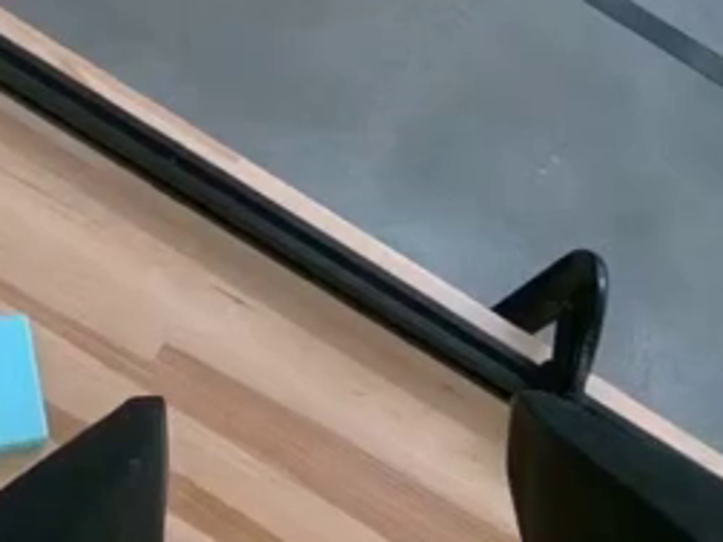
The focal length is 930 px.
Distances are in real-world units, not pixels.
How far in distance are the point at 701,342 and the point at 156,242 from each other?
1382 millimetres

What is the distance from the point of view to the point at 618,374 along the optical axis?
1586 millimetres

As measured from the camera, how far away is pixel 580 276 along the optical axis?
509mm

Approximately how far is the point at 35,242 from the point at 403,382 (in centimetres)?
20.3

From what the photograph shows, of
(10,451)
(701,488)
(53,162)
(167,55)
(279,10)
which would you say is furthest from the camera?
(279,10)

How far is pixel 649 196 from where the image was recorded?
5.784 ft

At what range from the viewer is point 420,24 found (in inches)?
68.77

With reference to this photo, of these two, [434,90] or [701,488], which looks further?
[434,90]

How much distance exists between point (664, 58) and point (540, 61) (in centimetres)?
28.3

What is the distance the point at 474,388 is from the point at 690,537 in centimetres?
43.8

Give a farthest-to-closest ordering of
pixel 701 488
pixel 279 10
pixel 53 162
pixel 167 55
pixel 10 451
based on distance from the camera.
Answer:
pixel 279 10 > pixel 167 55 > pixel 53 162 > pixel 10 451 > pixel 701 488

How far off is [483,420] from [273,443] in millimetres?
116

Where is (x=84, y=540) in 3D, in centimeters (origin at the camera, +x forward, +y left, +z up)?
(6.9, 2.1, -2.1)

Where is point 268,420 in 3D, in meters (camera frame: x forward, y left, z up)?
(0.462, 0.047, -0.074)

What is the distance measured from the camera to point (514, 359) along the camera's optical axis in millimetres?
506

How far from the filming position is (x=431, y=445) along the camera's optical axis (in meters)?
0.487

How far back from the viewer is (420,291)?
50.4 cm

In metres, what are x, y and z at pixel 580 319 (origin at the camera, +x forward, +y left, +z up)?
(0.497, -0.112, -0.025)

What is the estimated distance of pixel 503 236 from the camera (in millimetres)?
1616

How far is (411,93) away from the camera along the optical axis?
1677 mm

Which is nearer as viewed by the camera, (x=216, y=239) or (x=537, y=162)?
(x=216, y=239)

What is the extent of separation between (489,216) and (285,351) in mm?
1179

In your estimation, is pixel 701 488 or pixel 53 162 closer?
pixel 701 488
